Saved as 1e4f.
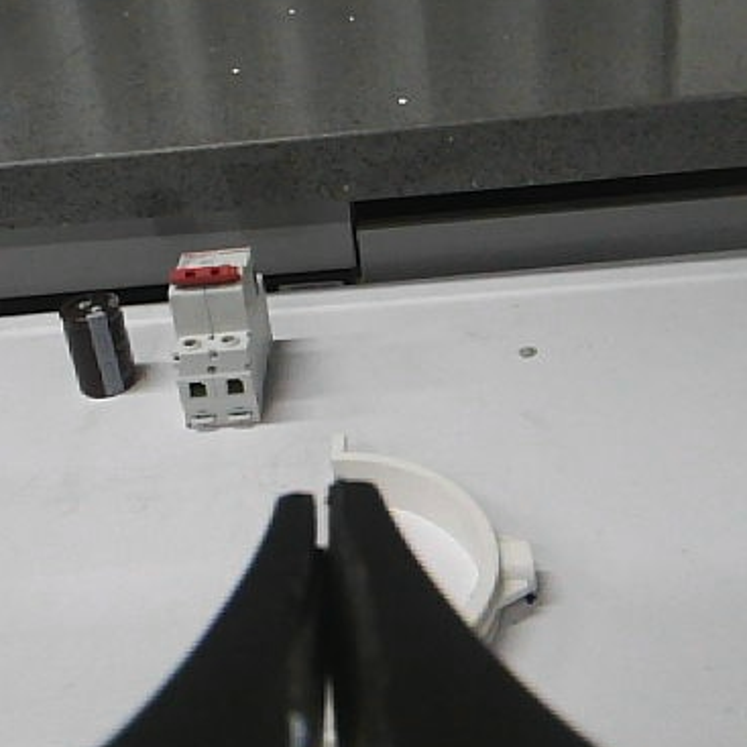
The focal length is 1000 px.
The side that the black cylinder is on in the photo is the left.
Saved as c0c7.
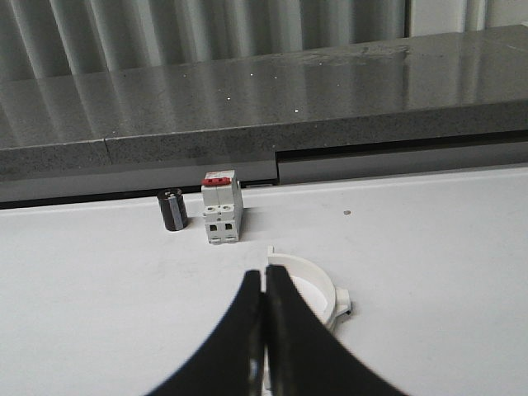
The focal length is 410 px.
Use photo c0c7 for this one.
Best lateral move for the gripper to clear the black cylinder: right.
